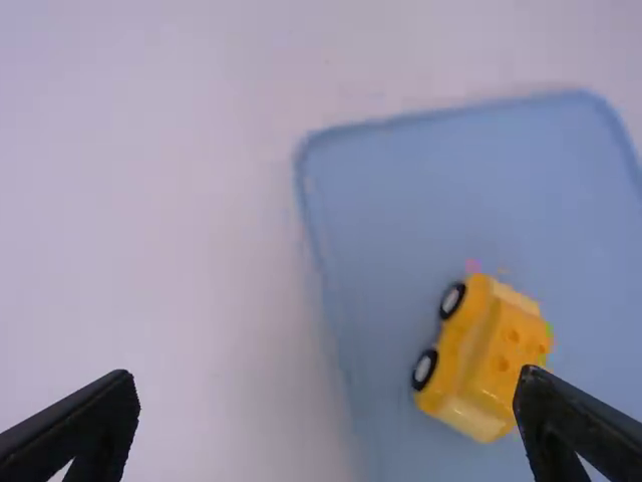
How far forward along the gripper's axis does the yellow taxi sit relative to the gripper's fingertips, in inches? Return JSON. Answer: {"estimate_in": 3.3}
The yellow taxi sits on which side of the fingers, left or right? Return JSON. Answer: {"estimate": "right"}
